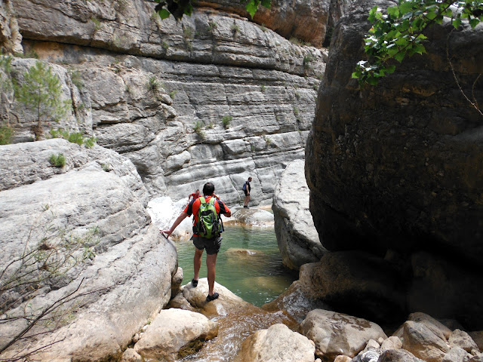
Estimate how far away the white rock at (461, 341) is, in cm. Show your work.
Endpoints: (447, 340), (479, 349)
True span ≈ 33.0 cm
Span in pixels = √((479 − 447)² + (349 − 340)²) = 33 px
Focal length ≈ 340 px
Distance = focal length × true span ÷ span in pixels = 340 × 33.0 ÷ 33 = 340.0 cm
